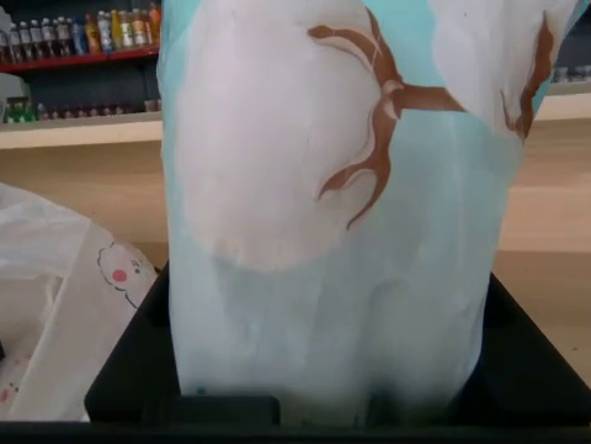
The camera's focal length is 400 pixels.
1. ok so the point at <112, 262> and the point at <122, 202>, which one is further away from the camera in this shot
The point at <122, 202>
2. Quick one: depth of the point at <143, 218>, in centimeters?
50.4cm
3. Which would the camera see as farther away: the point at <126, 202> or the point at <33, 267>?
The point at <126, 202>
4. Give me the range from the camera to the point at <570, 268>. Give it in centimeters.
37.2cm
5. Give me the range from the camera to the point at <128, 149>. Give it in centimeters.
46.6cm
